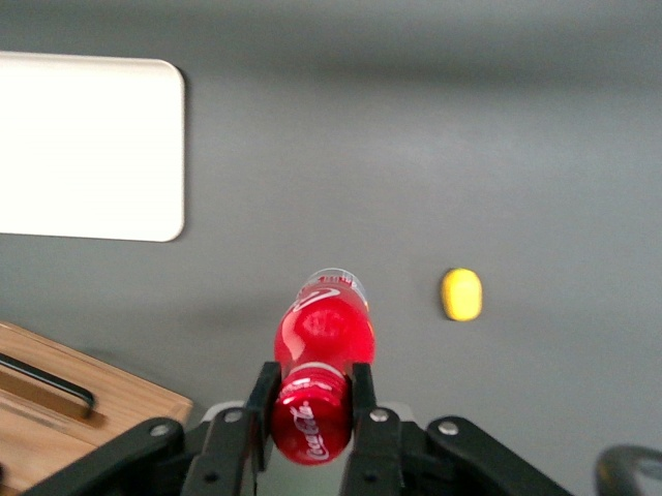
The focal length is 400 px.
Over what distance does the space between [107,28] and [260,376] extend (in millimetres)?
645

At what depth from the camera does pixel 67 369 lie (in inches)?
23.13

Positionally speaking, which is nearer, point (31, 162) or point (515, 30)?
point (515, 30)

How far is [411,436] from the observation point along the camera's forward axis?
0.345ft

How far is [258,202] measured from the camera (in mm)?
604

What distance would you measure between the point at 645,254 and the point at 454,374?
345mm

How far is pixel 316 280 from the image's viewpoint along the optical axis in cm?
24.9

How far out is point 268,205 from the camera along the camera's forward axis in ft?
1.98

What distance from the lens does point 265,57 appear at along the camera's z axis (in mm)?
575

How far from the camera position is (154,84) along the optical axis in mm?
581

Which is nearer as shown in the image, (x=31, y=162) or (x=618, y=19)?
(x=618, y=19)

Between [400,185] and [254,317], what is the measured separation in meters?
0.30

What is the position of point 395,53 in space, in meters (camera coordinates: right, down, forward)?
(0.086, -0.282, 0.571)

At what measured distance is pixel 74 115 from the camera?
590 mm

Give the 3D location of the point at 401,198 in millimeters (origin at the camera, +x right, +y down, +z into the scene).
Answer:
(99, -74, 599)

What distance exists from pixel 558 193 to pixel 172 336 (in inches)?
25.07

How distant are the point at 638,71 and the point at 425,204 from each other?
1.170ft

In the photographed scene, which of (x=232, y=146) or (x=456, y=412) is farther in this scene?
(x=456, y=412)

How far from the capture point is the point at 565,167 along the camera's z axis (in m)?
0.59

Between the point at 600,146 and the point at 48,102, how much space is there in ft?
2.70

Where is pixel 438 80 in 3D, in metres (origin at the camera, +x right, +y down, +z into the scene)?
(0.148, -0.244, 0.575)
